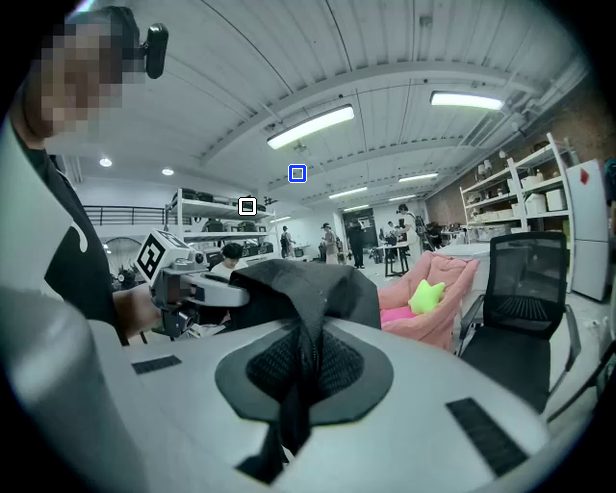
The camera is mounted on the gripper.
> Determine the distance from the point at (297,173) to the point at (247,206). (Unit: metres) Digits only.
1.62
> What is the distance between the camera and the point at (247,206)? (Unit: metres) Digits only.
2.79
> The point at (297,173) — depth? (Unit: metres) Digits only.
3.54
